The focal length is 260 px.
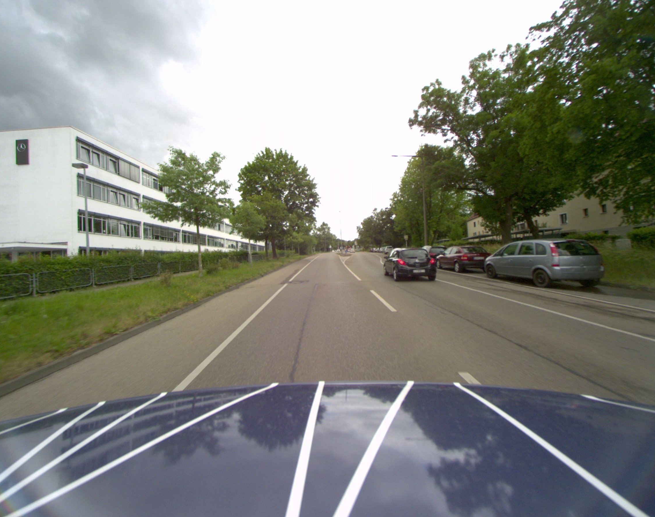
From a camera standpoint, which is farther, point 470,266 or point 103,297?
point 470,266

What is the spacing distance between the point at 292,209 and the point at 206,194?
23293mm

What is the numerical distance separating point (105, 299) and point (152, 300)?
1.15 m

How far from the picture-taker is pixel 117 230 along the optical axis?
30.4 metres

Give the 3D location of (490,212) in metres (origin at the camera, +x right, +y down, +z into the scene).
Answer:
(14.49, -4.15, 23.68)

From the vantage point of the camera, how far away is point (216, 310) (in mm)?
7559

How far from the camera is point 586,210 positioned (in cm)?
3109

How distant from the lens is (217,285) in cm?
1094

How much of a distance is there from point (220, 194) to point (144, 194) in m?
30.2

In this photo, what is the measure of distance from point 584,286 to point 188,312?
1237 cm

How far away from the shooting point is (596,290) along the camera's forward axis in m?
8.60

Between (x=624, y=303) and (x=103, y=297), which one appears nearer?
(x=624, y=303)

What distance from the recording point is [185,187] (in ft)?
37.6

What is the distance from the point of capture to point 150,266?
53.7 feet

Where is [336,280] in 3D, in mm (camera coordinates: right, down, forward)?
(456, 1090, 13437)

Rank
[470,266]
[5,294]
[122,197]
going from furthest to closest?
[122,197]
[470,266]
[5,294]

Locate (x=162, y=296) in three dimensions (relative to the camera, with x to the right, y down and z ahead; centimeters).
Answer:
(-519, 119, 817)

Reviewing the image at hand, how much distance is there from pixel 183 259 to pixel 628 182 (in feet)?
90.4

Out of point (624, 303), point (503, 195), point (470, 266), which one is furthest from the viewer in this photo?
point (503, 195)

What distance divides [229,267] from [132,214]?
25441mm

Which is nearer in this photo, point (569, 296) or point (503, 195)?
point (569, 296)

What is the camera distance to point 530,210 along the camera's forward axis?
1129 inches

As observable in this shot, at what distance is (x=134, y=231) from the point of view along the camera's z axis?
36136 millimetres
